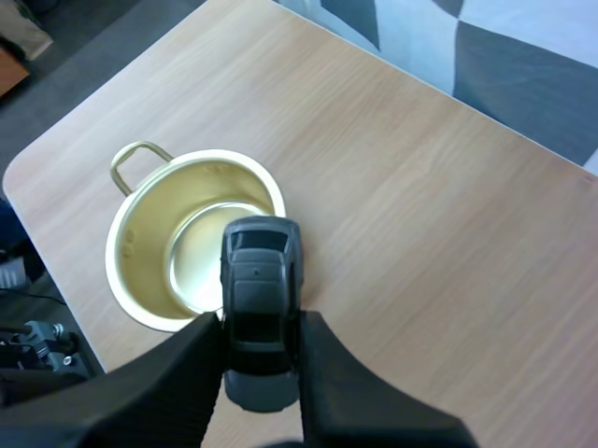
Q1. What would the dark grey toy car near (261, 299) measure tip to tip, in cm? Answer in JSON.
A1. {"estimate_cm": 6.1}

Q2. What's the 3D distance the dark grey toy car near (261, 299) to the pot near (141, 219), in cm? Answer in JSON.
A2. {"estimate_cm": 28.7}

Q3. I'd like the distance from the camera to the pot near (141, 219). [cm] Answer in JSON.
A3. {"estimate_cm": 35.1}

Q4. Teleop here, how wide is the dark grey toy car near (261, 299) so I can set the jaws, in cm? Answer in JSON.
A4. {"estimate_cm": 2.2}

